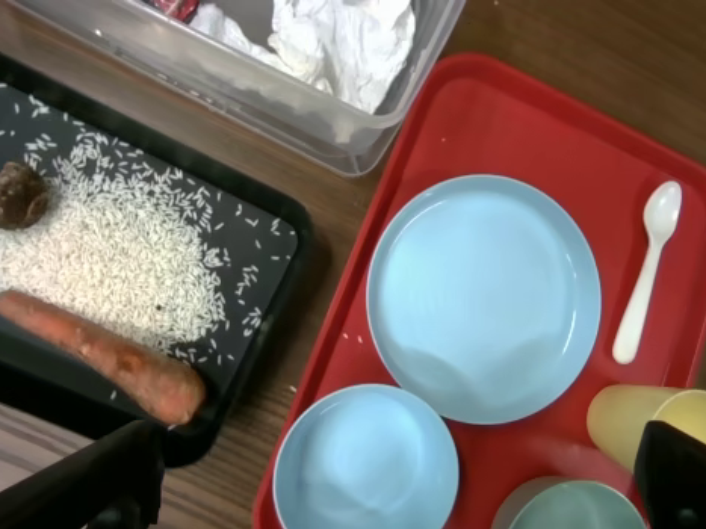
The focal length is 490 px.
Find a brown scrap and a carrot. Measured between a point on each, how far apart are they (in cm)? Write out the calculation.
Brown scrap: at (14, 195), depth ≈ 29.5 cm
Carrot: at (99, 352), depth ≈ 30.1 cm
Gap across the image ≈ 10.8 cm
Depth gap = 30.1 − 29.5 = 0.6 cm
Distance = √(gap across the image² + depth gap²) = √(10.8² + 0.6²) = 10.8 cm
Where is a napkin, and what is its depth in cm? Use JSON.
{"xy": [334, 37], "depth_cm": 35.2}
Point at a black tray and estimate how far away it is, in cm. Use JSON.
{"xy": [266, 227], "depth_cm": 35.3}
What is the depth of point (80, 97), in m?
0.32
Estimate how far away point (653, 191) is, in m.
0.42
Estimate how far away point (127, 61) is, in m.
0.33
